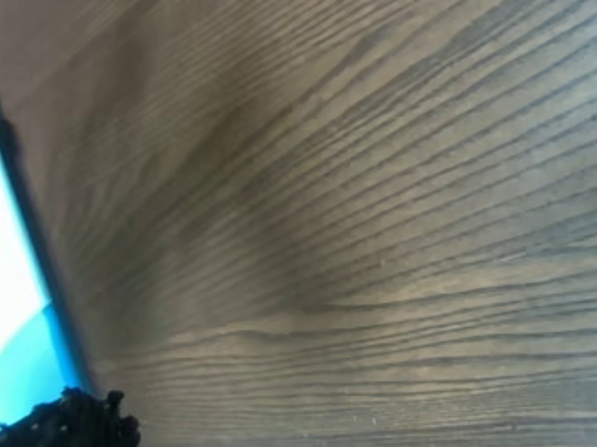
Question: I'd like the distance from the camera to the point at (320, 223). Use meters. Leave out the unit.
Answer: 0.317

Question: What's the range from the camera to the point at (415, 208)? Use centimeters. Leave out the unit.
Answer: 27.6

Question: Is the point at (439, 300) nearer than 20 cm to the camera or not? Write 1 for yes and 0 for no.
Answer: 0

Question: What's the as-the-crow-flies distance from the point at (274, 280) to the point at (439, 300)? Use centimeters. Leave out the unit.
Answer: 10.6

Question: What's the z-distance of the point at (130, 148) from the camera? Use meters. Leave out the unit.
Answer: 0.418

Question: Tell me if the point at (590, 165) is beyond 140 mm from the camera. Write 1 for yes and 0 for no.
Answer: 1

